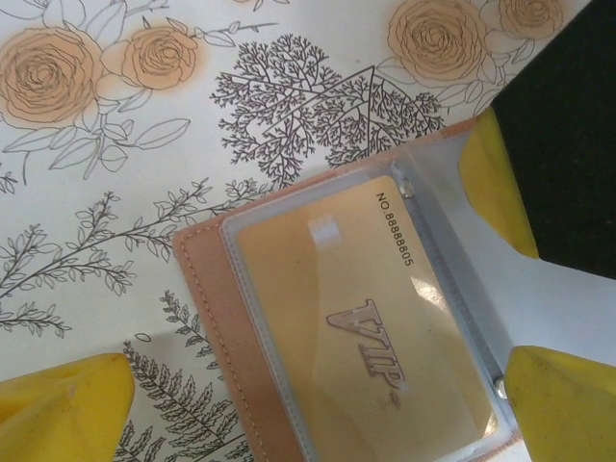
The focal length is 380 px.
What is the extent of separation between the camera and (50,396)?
0.070m

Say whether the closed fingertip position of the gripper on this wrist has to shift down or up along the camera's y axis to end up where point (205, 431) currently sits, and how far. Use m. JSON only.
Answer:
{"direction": "down", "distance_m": 0.028}

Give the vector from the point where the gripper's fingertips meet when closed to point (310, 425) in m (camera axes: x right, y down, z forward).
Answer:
(-0.002, 0.024, 0.017)

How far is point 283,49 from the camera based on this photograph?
0.141 meters

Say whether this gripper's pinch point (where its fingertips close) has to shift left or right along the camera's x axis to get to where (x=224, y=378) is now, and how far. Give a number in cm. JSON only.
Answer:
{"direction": "left", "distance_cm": 2.9}

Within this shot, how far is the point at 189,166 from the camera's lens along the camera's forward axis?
0.132 metres

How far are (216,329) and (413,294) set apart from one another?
0.063 metres

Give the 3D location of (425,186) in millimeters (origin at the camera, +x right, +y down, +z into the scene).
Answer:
(39, -16, 129)

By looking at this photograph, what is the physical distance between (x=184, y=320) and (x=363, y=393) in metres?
0.061

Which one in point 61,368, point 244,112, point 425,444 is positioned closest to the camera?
point 61,368

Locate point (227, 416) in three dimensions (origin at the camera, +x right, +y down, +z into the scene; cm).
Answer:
(-2.6, 5.8, 11.8)

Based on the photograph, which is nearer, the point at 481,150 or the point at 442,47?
the point at 481,150

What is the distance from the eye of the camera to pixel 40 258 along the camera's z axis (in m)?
0.124

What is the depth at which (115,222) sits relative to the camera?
5.00 inches

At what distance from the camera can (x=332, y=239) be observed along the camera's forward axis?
119mm

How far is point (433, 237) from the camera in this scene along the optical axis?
0.126 meters

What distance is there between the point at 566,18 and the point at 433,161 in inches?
3.43

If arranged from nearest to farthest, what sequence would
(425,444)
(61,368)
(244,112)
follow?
(61,368)
(425,444)
(244,112)

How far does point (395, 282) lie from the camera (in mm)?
118

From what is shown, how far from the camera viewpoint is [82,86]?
135 mm

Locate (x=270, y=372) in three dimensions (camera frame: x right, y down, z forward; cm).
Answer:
(-1.2, 4.3, 11.3)

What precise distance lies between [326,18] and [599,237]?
0.122 m

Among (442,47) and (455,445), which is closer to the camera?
(455,445)

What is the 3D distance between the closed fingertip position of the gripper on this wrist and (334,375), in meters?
0.022

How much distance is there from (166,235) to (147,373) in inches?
1.77

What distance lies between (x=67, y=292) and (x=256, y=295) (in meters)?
0.064
